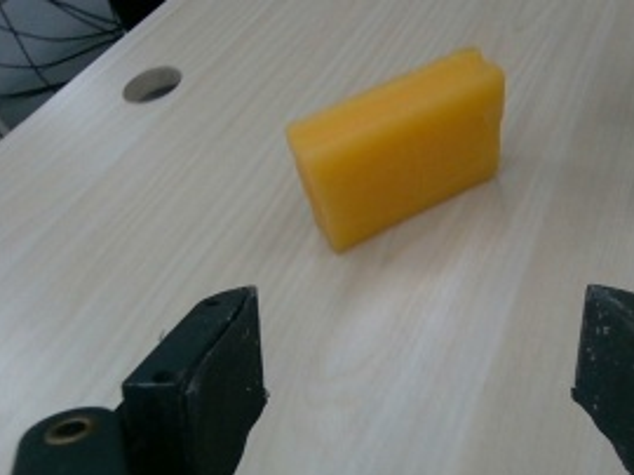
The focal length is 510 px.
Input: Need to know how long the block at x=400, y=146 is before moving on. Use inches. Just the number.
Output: 4.2
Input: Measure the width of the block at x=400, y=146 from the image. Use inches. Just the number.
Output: 2.8
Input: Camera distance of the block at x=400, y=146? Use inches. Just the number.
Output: 9.6
